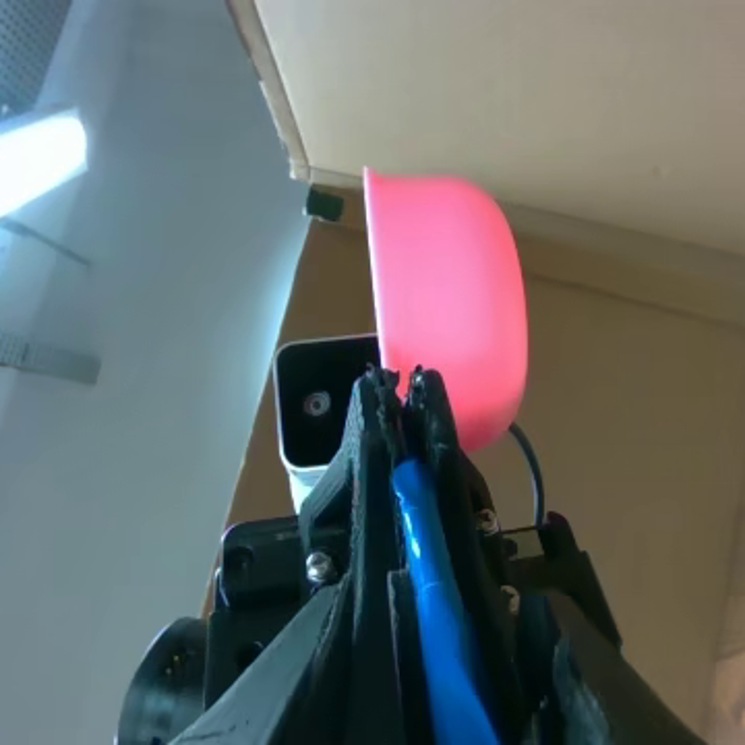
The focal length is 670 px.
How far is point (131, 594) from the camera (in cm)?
244.6
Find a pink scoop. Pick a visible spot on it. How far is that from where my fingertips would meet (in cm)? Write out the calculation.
Where the fingertips would meet: pixel (442, 617), depth ≈ 9.5 cm
Pink scoop: pixel (448, 288), depth ≈ 14.5 cm
Forward = object depth − fingertip depth = 14.5 − 9.5 = 5.0 cm
Right of the fingertips ≈ 0.1 cm
Down from the fingertips ≈ -5.3 cm
Distance = √(forward² + right² + down²) = √(5.0² + 0.1² + (-5.3)²) = 7.3 cm
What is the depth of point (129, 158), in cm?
264.5
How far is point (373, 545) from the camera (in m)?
0.095
